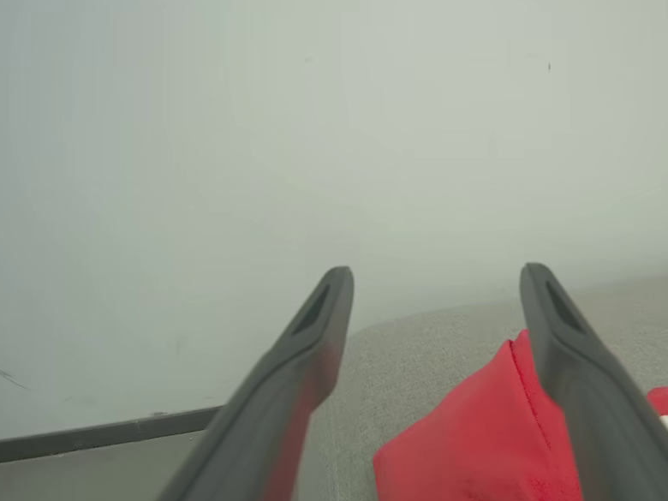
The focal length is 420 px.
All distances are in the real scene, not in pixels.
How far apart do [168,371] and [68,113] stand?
1.359 feet

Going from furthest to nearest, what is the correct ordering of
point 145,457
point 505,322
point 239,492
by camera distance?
point 145,457
point 505,322
point 239,492

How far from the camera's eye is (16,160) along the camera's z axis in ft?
2.094

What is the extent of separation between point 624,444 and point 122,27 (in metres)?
0.669

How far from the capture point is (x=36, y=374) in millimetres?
763

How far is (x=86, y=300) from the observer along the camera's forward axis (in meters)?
0.717

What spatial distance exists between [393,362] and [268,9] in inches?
17.95

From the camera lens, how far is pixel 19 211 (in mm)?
662

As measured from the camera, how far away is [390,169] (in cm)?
65.1

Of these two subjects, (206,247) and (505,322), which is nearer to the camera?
(505,322)

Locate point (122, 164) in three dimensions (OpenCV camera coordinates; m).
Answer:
(-0.277, -0.112, 0.644)

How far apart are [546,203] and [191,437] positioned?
0.769 meters

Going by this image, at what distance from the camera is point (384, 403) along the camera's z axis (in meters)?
0.352

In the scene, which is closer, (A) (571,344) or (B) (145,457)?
(A) (571,344)

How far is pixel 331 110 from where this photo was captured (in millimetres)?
618

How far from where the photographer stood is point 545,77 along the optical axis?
1.965ft

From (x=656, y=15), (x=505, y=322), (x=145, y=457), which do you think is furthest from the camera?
(x=145, y=457)

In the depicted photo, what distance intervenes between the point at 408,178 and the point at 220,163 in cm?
26.7

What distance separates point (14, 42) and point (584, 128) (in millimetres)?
762

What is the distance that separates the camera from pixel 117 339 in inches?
29.40

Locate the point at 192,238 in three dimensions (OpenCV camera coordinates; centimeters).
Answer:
(-20.4, -1.6, 68.7)

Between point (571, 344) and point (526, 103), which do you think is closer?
point (571, 344)

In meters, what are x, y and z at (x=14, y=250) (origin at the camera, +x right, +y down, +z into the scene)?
(-0.444, 0.003, 0.683)
